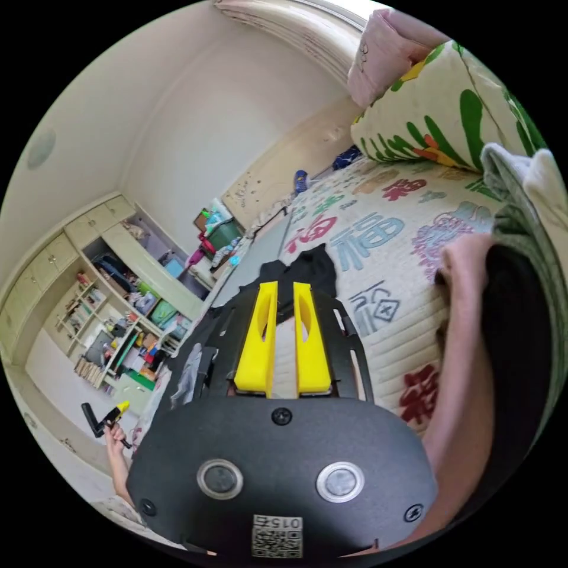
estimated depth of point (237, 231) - 3.640 meters
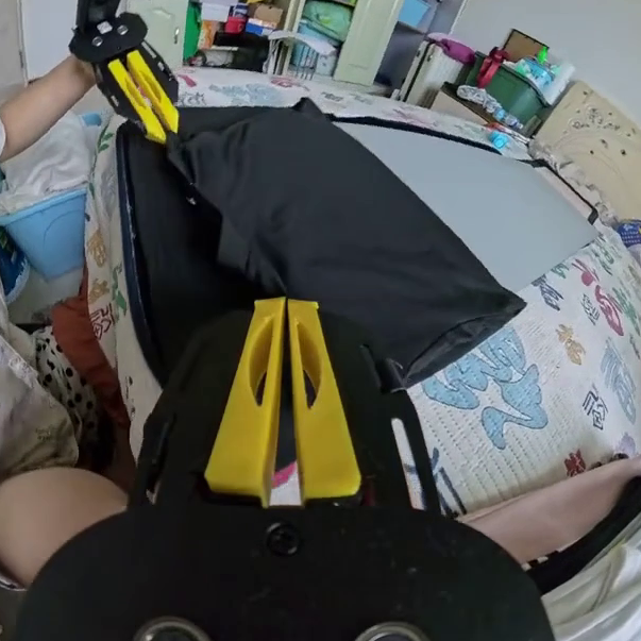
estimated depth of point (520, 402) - 0.506 meters
